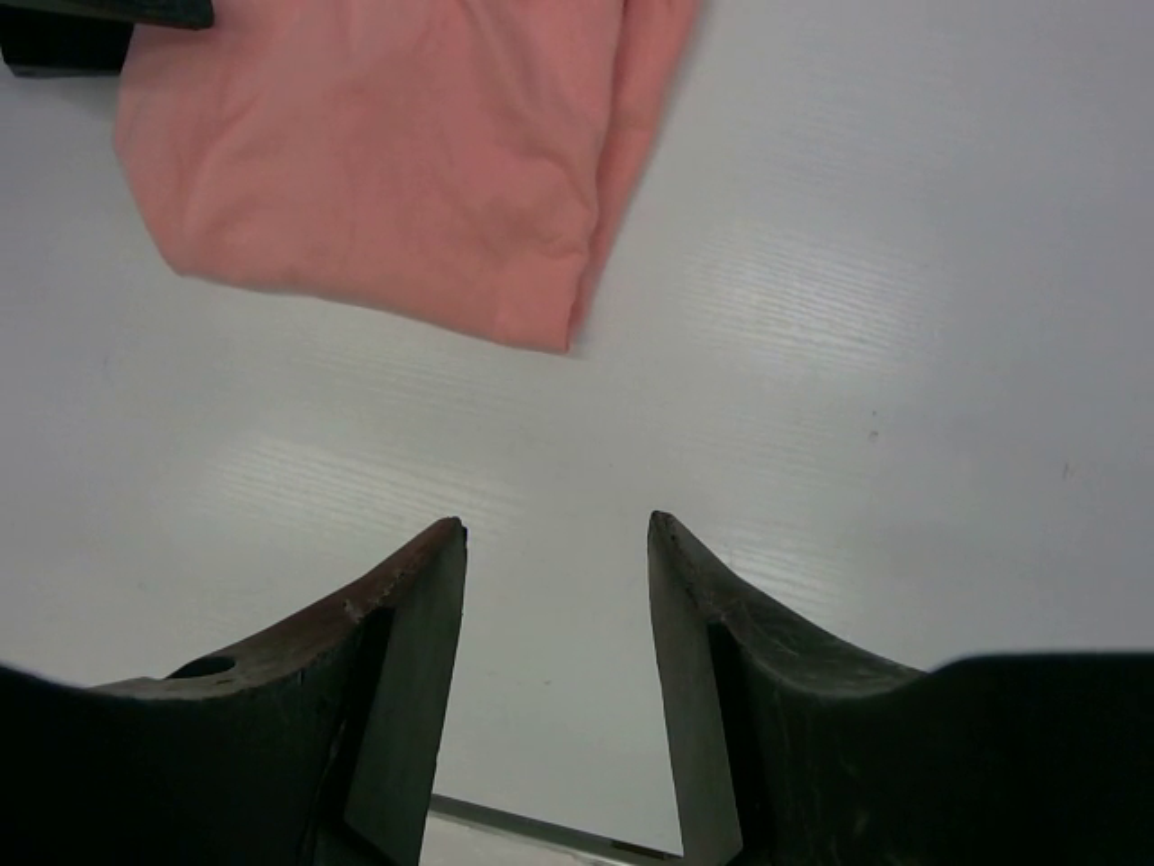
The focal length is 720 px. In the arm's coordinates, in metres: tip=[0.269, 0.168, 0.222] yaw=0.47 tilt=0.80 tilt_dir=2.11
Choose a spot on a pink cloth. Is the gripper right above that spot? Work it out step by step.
Pink cloth: pixel (430, 161)
Spot straight below the gripper: (601, 446)
Offset right in the picture ≈ -0.070 m
Offset up in the picture ≈ 0.127 m
Picture right, in the arm's axes = (cos(yaw), sin(yaw)) = (cos(0.47), sin(0.47)) = (0.892, 0.453)
Picture up, in the arm's axes = (-sin(yaw), cos(yaw)) = (-0.453, 0.892)
Move = offset right × picture right + offset up × picture up = -0.070 × (0.892, 0.453) + 0.127 × (-0.453, 0.892) = (-0.120, 0.082) m
Goal = tip + move = (0.269, 0.168) + (-0.120, 0.082) = (0.149, 0.250) m
Distance to move = √((-0.120)² + 0.082²) = 0.145 m
Lined up (within 0.02 m)? 0.145 ≥ 0.02, so no
